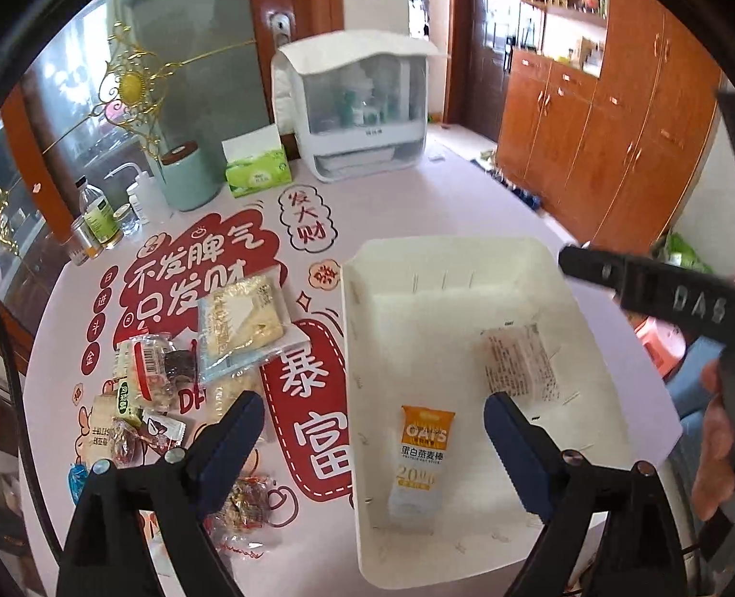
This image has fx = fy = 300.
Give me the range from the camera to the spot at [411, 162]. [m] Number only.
0.583
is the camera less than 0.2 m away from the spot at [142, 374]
No
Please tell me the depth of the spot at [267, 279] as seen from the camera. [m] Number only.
0.361
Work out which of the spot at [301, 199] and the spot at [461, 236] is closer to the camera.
spot at [461, 236]
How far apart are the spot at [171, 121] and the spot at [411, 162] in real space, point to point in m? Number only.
0.559
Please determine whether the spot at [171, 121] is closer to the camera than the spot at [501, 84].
Yes
